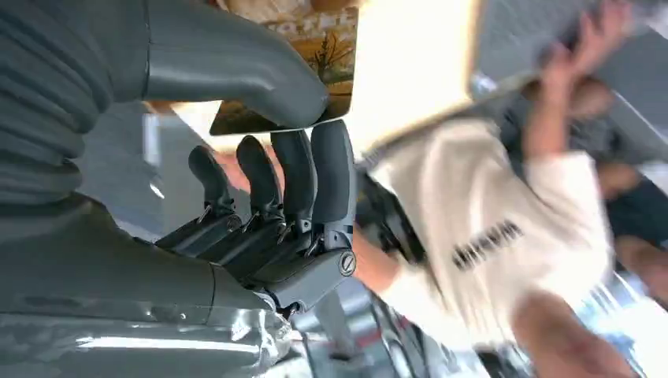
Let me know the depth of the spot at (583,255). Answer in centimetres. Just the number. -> 63.9
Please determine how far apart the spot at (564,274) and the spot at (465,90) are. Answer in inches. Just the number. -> 16.0
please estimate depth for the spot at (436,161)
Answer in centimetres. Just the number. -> 78.2
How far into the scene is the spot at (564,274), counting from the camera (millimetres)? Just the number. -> 646
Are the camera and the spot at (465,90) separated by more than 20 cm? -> yes
